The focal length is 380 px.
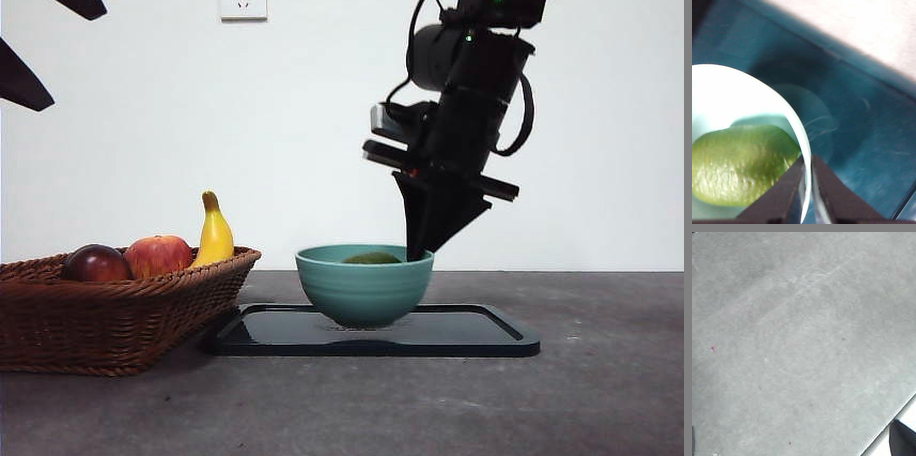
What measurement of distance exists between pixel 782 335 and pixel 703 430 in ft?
0.343

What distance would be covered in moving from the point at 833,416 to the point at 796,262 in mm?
147

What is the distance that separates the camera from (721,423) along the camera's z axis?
287 mm

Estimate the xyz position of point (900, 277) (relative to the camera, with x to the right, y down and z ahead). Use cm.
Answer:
(10.5, -7.3, 41.9)

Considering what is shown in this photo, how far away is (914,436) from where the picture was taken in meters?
0.109

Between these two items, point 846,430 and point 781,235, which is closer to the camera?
point 846,430

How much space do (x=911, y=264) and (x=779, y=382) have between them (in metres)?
0.218

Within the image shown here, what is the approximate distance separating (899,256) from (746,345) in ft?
0.704

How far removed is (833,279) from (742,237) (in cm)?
9.7

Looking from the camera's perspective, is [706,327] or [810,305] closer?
[706,327]

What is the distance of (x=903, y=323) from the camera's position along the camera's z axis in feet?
1.313

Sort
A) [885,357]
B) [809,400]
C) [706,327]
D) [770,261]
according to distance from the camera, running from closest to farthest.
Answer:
[706,327], [809,400], [770,261], [885,357]

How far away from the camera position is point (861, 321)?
37.6cm

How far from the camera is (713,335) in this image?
1.001 ft

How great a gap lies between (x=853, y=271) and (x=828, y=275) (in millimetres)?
30

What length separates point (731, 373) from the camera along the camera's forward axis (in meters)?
0.302

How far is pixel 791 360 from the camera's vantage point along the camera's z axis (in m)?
0.330

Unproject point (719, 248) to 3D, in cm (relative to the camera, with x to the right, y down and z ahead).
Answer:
(-7.4, -8.3, 33.1)

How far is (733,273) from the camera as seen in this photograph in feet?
1.082

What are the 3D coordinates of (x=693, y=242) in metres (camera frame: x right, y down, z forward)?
(-0.094, -0.086, 0.322)

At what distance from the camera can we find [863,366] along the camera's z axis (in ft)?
1.185

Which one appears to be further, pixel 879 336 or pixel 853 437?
pixel 879 336

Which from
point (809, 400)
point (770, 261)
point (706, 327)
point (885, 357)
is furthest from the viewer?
point (885, 357)
